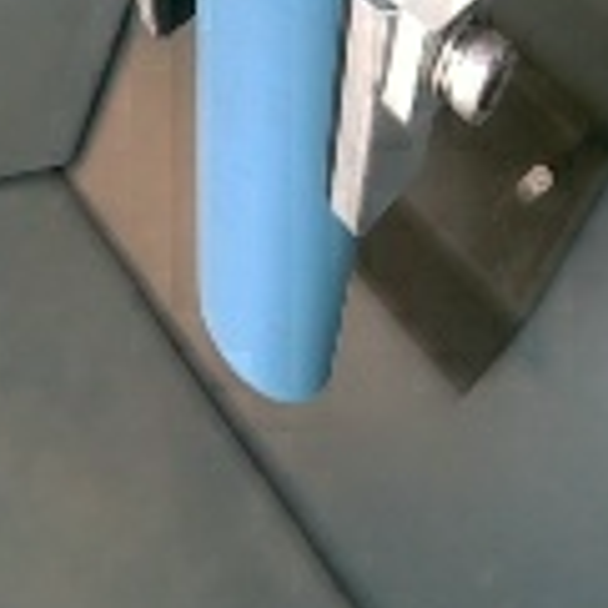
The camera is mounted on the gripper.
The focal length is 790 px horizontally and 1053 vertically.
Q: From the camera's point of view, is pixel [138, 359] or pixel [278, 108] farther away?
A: Pixel [138, 359].
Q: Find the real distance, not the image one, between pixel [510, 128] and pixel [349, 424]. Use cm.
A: 14.6 centimetres.
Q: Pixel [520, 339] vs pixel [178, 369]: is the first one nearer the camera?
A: Yes.
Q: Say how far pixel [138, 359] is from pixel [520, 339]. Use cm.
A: 23.2 centimetres.
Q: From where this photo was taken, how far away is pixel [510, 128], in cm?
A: 37.0 centimetres.
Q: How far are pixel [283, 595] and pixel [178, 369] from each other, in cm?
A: 12.2 centimetres.
